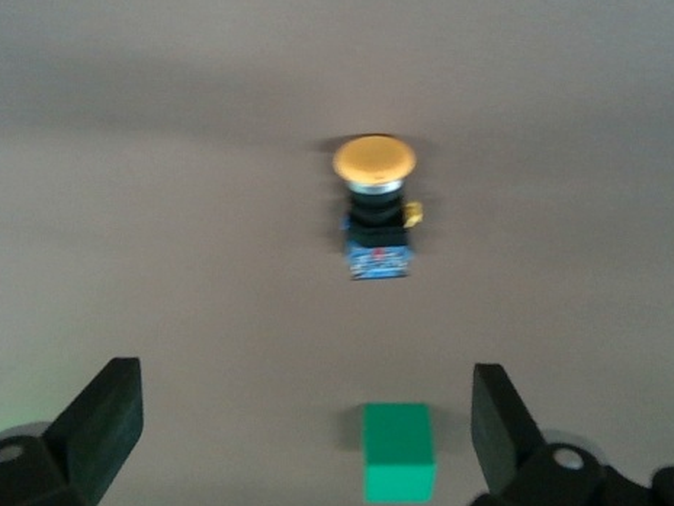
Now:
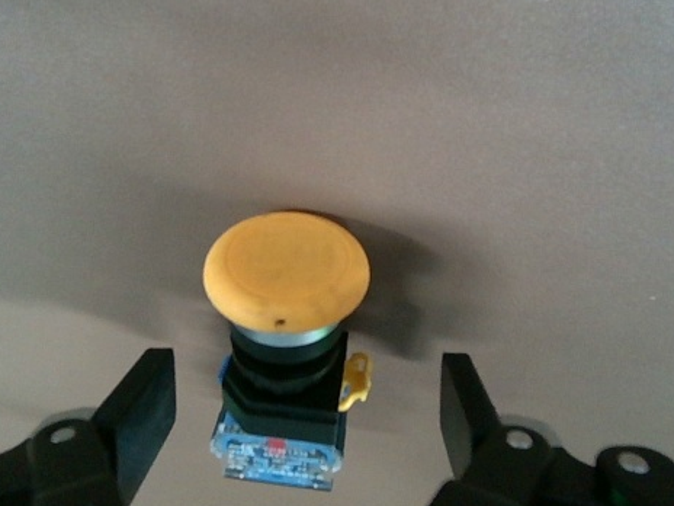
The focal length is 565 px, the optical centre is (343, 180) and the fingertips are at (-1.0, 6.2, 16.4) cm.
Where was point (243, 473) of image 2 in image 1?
[362, 274]
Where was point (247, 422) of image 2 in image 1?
[362, 241]
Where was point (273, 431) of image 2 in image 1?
[376, 243]
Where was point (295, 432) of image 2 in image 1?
[387, 242]
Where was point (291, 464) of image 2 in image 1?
[386, 263]
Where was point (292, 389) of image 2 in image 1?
[384, 218]
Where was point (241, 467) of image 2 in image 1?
[361, 271]
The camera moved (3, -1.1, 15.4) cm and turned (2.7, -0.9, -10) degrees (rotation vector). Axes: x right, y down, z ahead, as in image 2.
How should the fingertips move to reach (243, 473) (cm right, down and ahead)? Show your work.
In image 1: (362, 274)
Lens distortion: small
Corrected for the turn = (362, 274) rotated by (-2.7, 0.9, 10) degrees = (352, 304)
Disparity in y = 304 - 473 = -169 px
Pixels from centre = 304 - 180 = 124 px
Depth = (focal length * move down - pixels from centre * move ahead) / disparity = (565 * (-1.1) - 124 * 15.4) / (-169) = (-621.5 - 1909.6) / (-169) = -2531.1 / (-169) = 15.0 cm
Right of the camera = (x - centre x) * depth / focal length = (243 - 343) * 15.0 / 565 = -2.7 cm
Down from the camera = (y - centre y) * depth / focal length = (473 - 180) * 15.0 / 565 = 7.8 cm
From the fingertips = (right, down, depth) - fingertips = (-2.7, 7.8, 15.0) - (-1.0, 6.2, 16.4) = (-1.7, 1.6, -1.4) cm
Is that point where the fingertips would close? maybe
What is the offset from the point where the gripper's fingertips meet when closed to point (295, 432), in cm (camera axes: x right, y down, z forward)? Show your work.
In image 1: (387, 242)
Lens distortion: small
Corrected for the turn = (387, 242) rotated by (-2.7, 0.9, 10) degrees = (382, 277)
Disparity in y = 277 - 432 = -155 px
Pixels from centre = 277 - 180 = 97 px
Depth = (focal length * move down - pixels from centre * move ahead) / disparity = (565 * (-1.1) - 97 * 15.4) / (-155) = (-621.5 - 1493.8) / (-155) = -2115.3 / (-155) = 13.6 cm
Right of the camera = (x - centre x) * depth / focal length = (295 - 343) * 13.6 / 565 = -1.2 cm
Down from the camera = (y - centre y) * depth / focal length = (432 - 180) * 13.6 / 565 = 6.1 cm
From the fingertips = (right, down, depth) - fingertips = (-1.2, 6.1, 13.6) - (-1.0, 6.2, 16.4) = (-0.2, -0.1, -2.8) cm
Is that point where the fingertips would close? maybe
